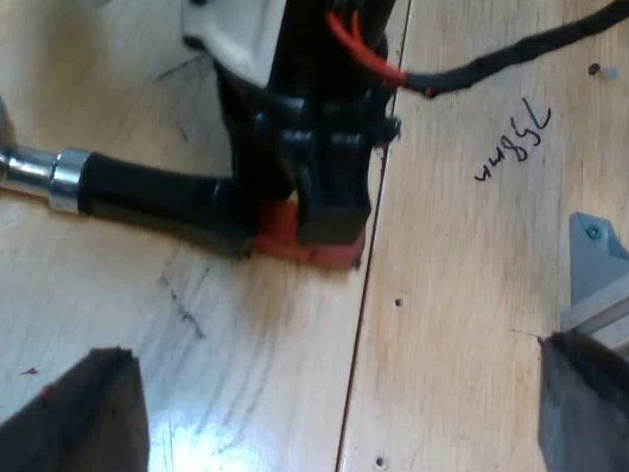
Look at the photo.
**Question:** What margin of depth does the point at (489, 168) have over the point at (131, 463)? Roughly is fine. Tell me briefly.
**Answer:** Estimated 0.26 m.

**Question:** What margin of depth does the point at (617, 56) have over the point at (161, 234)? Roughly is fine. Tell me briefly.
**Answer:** Estimated 0.12 m.

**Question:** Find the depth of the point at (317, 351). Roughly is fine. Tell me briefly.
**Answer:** Somewhere near 0.30 m.

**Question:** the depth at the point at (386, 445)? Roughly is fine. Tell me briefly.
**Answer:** It's about 0.29 m away.

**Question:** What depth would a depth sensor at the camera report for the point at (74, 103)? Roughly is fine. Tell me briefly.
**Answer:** The depth is 0.33 m.

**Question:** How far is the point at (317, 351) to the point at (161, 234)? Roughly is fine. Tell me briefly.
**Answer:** That's roughly 0.08 m.

